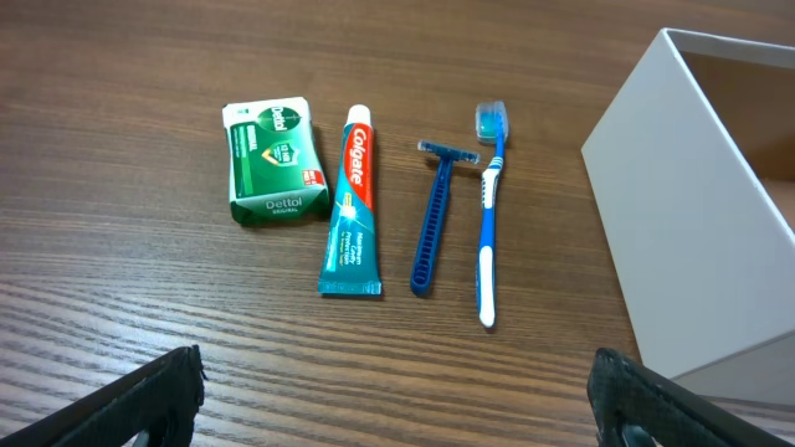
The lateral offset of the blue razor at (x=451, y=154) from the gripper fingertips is 0.037 m to the right.
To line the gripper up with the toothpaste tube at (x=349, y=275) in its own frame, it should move 0.027 m to the left and 0.052 m down.
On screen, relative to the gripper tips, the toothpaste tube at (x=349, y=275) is higher.
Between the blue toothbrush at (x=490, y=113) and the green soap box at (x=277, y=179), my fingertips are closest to the green soap box.
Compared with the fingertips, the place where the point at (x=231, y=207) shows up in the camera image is higher.
